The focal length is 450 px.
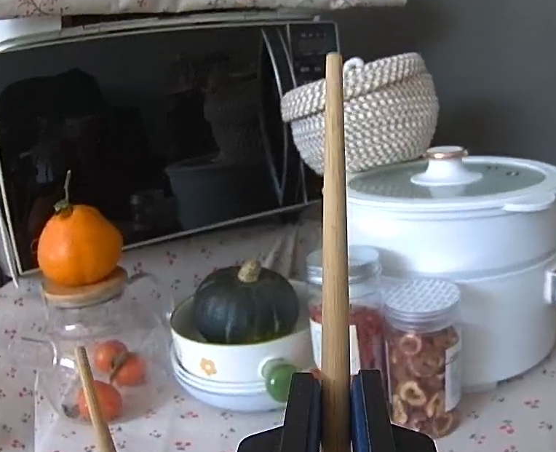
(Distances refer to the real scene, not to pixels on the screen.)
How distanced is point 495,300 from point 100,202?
1.412ft

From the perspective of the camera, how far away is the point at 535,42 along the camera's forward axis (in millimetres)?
627

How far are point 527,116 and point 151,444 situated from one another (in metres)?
0.610

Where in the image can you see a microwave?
(159, 136)

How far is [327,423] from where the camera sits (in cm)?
11.1

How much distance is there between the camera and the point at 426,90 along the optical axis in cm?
55.2

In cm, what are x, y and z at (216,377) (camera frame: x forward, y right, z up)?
(45.1, -5.4, -13.0)

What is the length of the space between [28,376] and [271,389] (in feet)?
1.224

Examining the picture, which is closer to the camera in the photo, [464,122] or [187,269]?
[187,269]

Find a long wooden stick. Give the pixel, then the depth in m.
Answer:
(334, 260), 0.135 m

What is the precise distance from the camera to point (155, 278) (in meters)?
0.601

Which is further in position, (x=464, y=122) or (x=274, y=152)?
(x=464, y=122)

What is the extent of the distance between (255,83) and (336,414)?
59.5cm

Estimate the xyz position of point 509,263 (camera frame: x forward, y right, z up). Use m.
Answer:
(0.407, 0.186, -0.030)

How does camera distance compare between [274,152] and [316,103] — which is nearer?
[316,103]

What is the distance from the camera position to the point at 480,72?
720 millimetres

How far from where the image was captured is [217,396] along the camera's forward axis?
454 mm

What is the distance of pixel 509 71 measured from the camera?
26.63 inches

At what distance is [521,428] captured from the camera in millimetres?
385
